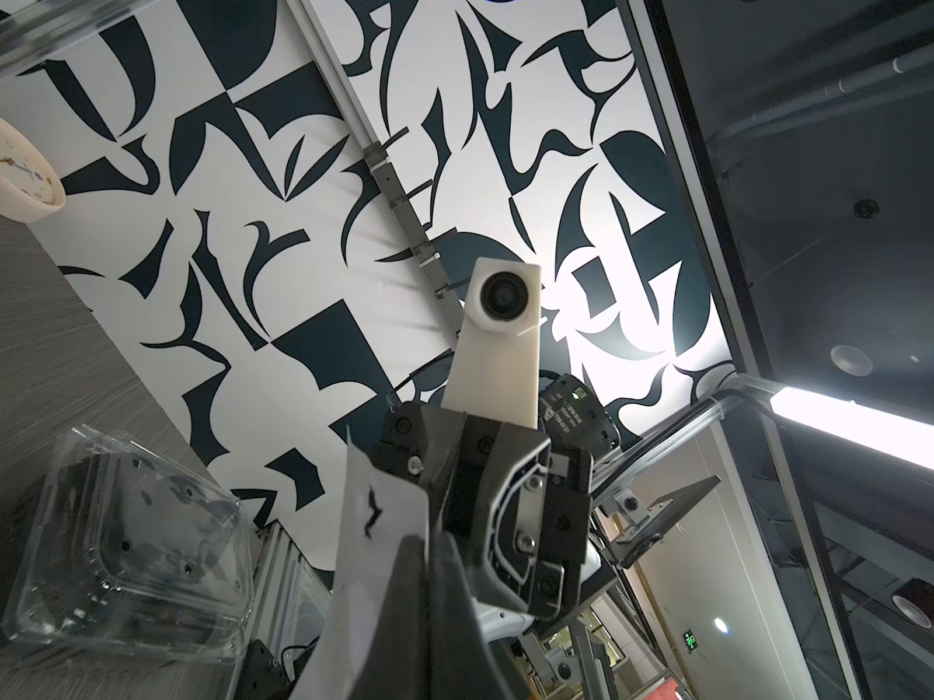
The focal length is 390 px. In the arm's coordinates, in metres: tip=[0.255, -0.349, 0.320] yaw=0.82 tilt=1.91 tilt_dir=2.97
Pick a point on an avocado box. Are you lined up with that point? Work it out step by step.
Avocado box: at (128, 533)
Where the gripper would land if lowered straight down: (352, 609)
Gap right in the image ≈ -0.082 m
Gap up in the image ≈ 0.215 m
Image right, in the arm's axes = (cos(yaw), sin(yaw)) = (cos(0.82), sin(0.82)) = (0.682, 0.731)
Image up, in the arm's axes = (-sin(yaw), cos(yaw)) = (-0.731, 0.682)
Move = gap right × image right + gap up × image up = -0.082 × (0.682, 0.731) + 0.215 × (-0.731, 0.682) = (-0.213, 0.087) m
New position = tip + move = (0.255, -0.349) + (-0.213, 0.087) = (0.042, -0.262) m
Length of the move = √((-0.213)² + 0.087²) = 0.230 m
Lined up (within 0.02 m)? 0.230 ≥ 0.02, so no
